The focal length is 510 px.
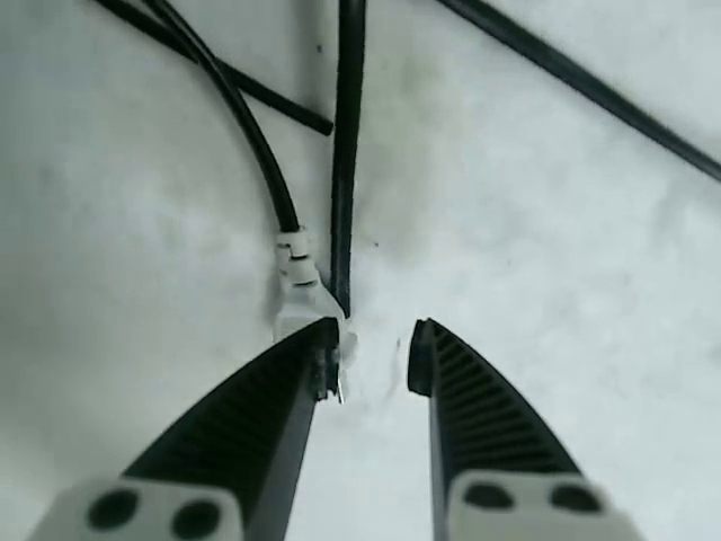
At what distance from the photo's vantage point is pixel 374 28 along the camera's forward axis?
4.24 inches

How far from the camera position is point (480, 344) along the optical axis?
148 mm

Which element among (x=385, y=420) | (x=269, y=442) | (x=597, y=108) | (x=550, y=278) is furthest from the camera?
(x=385, y=420)

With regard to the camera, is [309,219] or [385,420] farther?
[385,420]

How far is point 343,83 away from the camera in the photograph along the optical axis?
0.367 feet

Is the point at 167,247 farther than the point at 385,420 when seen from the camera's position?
No

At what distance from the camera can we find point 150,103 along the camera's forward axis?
0.12m

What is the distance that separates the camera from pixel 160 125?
0.12m

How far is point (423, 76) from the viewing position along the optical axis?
0.11 metres

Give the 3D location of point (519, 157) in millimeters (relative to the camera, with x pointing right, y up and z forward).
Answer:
(39, 25, 120)

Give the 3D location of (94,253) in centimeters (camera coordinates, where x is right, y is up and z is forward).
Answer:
(-7.0, 0.3, 13.9)

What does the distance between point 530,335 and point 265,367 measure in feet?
0.25

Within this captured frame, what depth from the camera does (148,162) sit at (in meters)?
0.12

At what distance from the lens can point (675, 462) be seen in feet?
0.55

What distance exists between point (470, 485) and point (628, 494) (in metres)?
0.13

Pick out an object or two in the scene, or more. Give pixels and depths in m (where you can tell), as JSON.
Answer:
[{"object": "small white two-prong plug", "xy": [306, 295], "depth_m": 0.142}, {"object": "black cable", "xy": [254, 124]}]

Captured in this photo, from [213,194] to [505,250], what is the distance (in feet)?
0.25

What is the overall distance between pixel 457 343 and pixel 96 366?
0.372 ft
